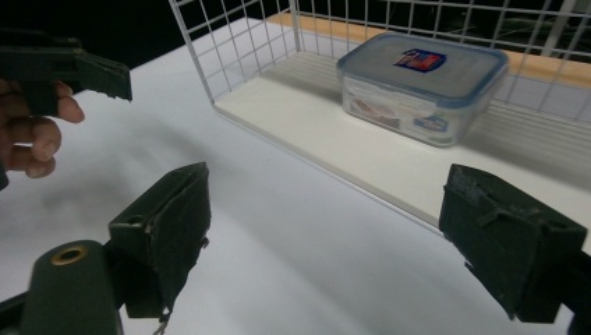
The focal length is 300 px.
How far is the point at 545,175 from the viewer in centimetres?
21.7

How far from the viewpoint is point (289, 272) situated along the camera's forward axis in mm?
208

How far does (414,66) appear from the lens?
0.252m

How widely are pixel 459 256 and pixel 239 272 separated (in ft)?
0.491

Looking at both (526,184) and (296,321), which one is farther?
(526,184)

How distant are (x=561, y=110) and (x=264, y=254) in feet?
0.935

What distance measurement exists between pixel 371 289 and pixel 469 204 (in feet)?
0.421

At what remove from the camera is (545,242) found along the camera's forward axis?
0.204 ft

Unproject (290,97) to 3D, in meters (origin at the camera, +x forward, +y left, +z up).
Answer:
(0.342, 0.005, 0.079)

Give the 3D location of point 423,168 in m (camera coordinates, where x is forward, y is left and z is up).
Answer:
(0.239, -0.101, -0.001)

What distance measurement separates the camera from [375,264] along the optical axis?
204 mm

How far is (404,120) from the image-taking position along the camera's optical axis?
0.832 ft

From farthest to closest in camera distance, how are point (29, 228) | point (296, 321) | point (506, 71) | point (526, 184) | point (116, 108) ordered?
point (116, 108)
point (29, 228)
point (506, 71)
point (526, 184)
point (296, 321)

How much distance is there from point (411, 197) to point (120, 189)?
267mm

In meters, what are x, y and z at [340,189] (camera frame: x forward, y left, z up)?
(0.255, -0.038, -0.019)

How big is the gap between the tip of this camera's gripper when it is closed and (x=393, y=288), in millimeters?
118

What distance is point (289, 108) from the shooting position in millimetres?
327

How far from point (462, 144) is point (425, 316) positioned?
0.473ft

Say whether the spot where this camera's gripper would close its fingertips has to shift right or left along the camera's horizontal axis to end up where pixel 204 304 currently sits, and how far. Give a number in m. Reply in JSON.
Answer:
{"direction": "left", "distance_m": 0.069}

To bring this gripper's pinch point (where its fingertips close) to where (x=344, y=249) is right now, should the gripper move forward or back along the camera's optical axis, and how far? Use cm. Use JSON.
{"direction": "forward", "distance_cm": 10.3}

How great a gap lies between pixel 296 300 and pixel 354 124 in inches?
6.63

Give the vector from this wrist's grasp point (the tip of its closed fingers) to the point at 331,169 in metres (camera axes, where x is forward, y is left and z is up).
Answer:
(0.150, -0.022, 0.004)

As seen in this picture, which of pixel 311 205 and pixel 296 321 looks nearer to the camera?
pixel 296 321

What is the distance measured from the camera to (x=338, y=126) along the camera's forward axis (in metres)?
0.293

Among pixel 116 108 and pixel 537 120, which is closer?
pixel 537 120

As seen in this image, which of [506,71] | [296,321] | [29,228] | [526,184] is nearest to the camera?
[296,321]

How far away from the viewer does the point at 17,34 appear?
0.199m
